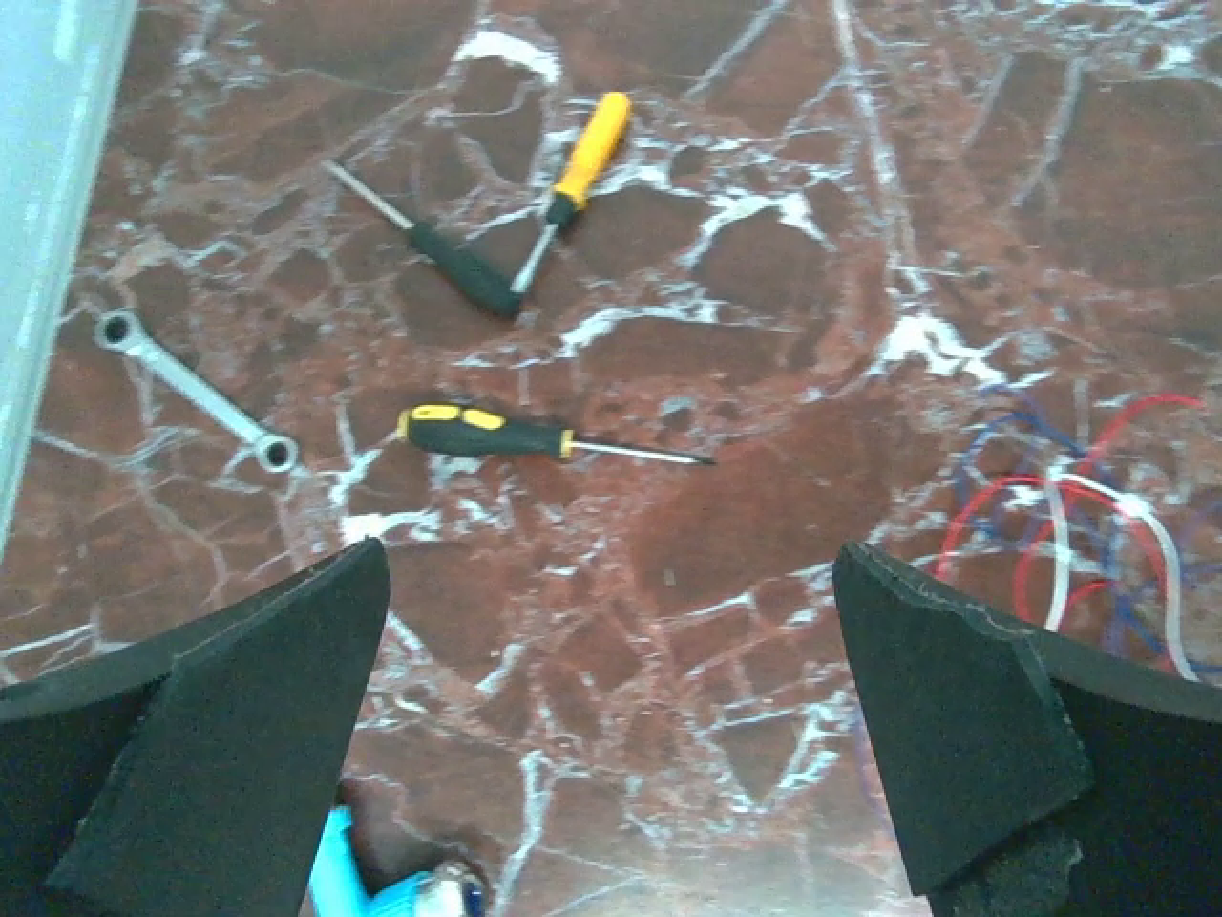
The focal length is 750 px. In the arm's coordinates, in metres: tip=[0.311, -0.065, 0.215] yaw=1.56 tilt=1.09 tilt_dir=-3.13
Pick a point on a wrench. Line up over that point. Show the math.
Wrench: pixel (121, 333)
Going straight down, the gripper lands at: (621, 593)
Offset right in the image ≈ -0.274 m
Offset up in the image ≈ 0.142 m
Image right, in the arm's axes = (cos(yaw), sin(yaw)) = (cos(1.56), sin(1.56)) = (0.011, 1.000)
Image up, in the arm's axes = (-sin(yaw), cos(yaw)) = (-1.000, 0.011)
Move = offset right × image right + offset up × image up = -0.274 × (0.011, 1.000) + 0.142 × (-1.000, 0.011) = (-0.145, -0.272) m
New position = tip + move = (0.311, -0.065) + (-0.145, -0.272) = (0.166, -0.337) m
Distance to move = √((-0.145)² + (-0.272)²) = 0.308 m
Lined up already (within 0.02 m)? 0.308 ≥ 0.02, so no
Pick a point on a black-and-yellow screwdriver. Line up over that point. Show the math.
Black-and-yellow screwdriver: pixel (440, 428)
Going straight down, the gripper lands at: (621, 593)
Offset right in the image ≈ -0.087 m
Offset up in the image ≈ 0.079 m
Image right, in the arm's axes = (cos(yaw), sin(yaw)) = (cos(1.56), sin(1.56)) = (0.011, 1.000)
Image up, in the arm's axes = (-sin(yaw), cos(yaw)) = (-1.000, 0.011)
Move = offset right × image right + offset up × image up = -0.087 × (0.011, 1.000) + 0.079 × (-1.000, 0.011) = (-0.080, -0.086) m
New position = tip + move = (0.311, -0.065) + (-0.080, -0.086) = (0.231, -0.151) m
Distance to move = √((-0.080)² + (-0.086)²) = 0.117 m
Lined up already (within 0.02 m)? 0.117 ≥ 0.02, so no
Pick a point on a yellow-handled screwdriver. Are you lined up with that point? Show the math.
Yellow-handled screwdriver: pixel (608, 123)
Going straight down, the gripper lands at: (621, 593)
Offset right in the image ≈ -0.005 m
Offset up in the image ≈ 0.254 m
Image right, in the arm's axes = (cos(yaw), sin(yaw)) = (cos(1.56), sin(1.56)) = (0.011, 1.000)
Image up, in the arm's axes = (-sin(yaw), cos(yaw)) = (-1.000, 0.011)
Move = offset right × image right + offset up × image up = -0.005 × (0.011, 1.000) + 0.254 × (-1.000, 0.011) = (-0.254, -0.002) m
New position = tip + move = (0.311, -0.065) + (-0.254, -0.002) = (0.057, -0.067) m
Distance to move = √((-0.254)² + (-0.002)²) = 0.254 m
Lined up (within 0.02 m)? 0.254 ≥ 0.02, so no
